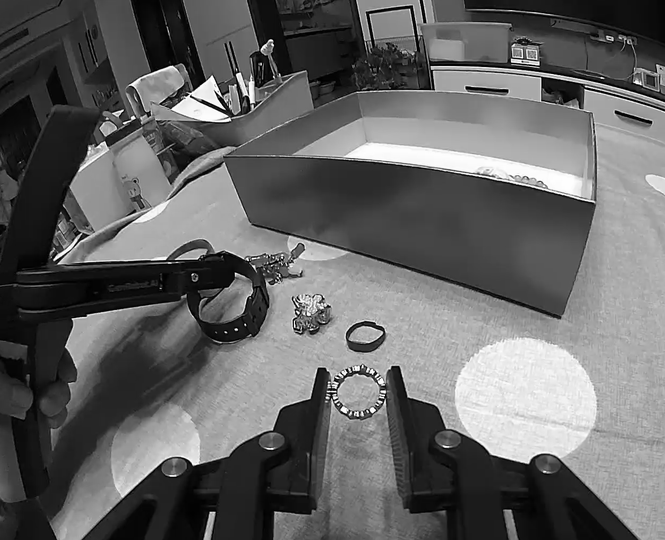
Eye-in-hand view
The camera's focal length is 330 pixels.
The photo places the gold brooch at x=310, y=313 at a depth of 7.4 inches.
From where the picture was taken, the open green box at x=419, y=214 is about 6.9 inches away.
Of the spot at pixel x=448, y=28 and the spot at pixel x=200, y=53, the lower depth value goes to the spot at pixel x=448, y=28.
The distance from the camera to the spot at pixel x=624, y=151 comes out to 11.7 inches.
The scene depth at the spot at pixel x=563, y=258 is 5.1 inches.
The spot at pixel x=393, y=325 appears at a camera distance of 7.1 inches.
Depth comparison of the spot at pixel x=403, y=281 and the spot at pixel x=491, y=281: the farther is the spot at pixel x=403, y=281.
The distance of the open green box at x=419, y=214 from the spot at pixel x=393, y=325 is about 2.5 inches.
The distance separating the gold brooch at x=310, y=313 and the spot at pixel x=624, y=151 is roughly 18.2 inches.
